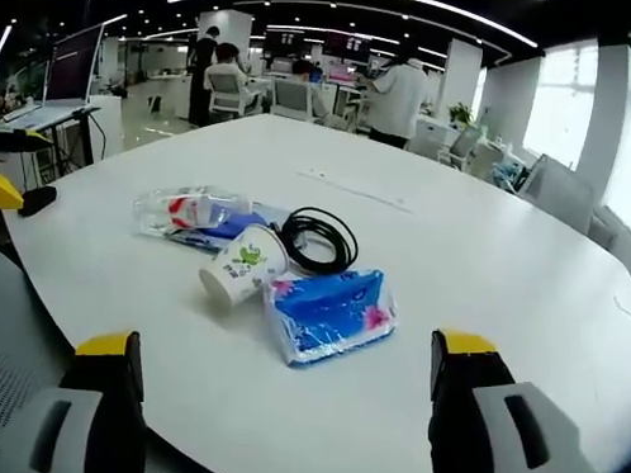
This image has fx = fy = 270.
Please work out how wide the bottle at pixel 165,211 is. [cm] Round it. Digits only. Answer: 5
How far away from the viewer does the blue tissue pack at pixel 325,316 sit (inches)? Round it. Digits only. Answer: 10
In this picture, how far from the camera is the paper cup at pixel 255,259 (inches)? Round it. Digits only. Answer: 11
